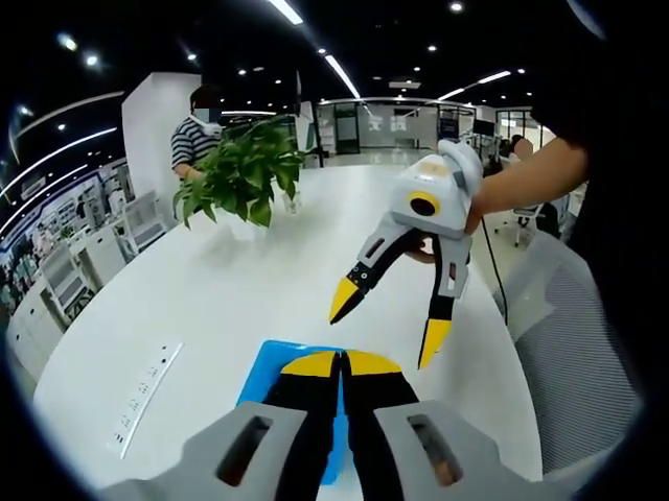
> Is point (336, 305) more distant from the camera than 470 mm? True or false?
false
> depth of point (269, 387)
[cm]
Approximately 24.5 cm.
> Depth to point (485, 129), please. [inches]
About 144.5 in from the camera.
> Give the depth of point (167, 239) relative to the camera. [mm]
Maybe 755 mm.
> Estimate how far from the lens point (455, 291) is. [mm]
Its depth is about 178 mm.
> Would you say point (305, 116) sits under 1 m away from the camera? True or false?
false
